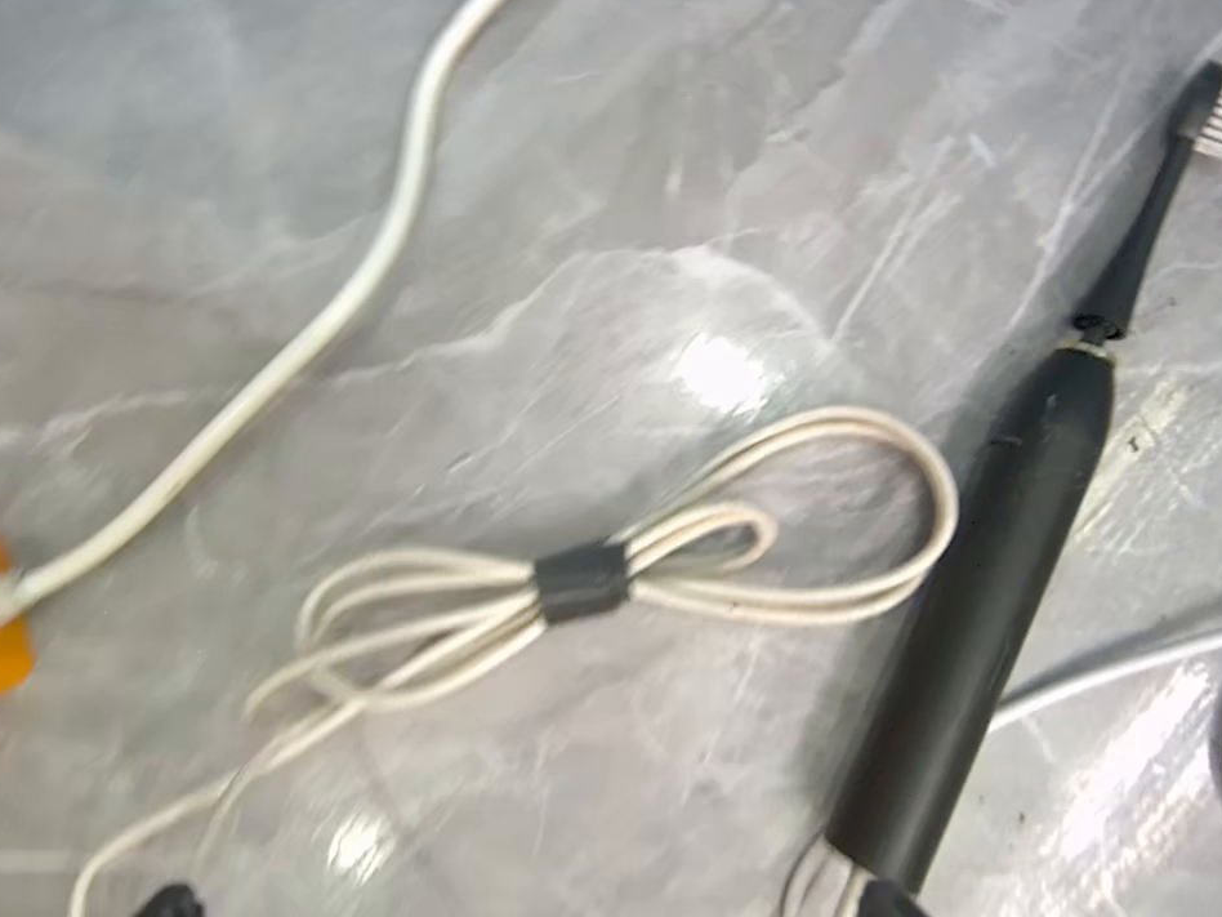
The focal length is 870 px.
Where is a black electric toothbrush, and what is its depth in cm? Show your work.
Position in the image: (1026, 481)
Edge pixels: (860, 865), (1213, 64)
Apparent span = √((1213 − 860)² + (865 − 64)²) = 875 px
Actual span ≈ 22.0 cm
Depth = focal length × actual span / apparent span = 870 × 22.0 / 875 = 21.9 cm
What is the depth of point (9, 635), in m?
0.277
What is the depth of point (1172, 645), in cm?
22.6
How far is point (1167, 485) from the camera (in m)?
0.234
